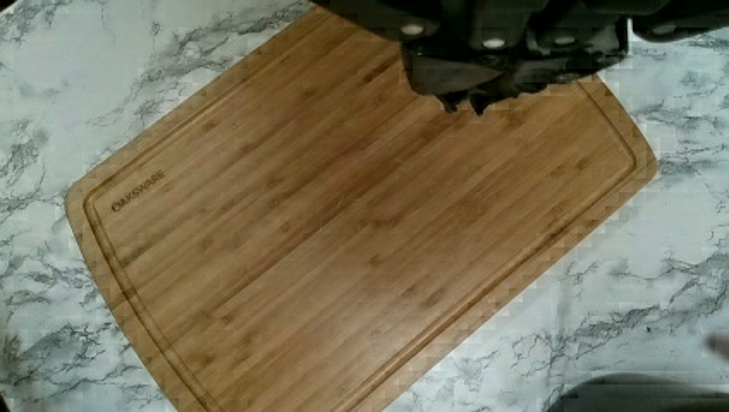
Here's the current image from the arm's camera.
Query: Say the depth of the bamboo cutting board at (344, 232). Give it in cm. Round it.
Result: 42 cm.
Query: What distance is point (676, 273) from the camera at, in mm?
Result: 426 mm.
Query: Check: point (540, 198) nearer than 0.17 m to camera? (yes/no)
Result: No.
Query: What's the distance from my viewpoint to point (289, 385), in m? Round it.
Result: 0.40 m.
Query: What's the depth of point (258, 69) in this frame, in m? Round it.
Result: 0.45 m.
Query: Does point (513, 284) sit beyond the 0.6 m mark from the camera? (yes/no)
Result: No.
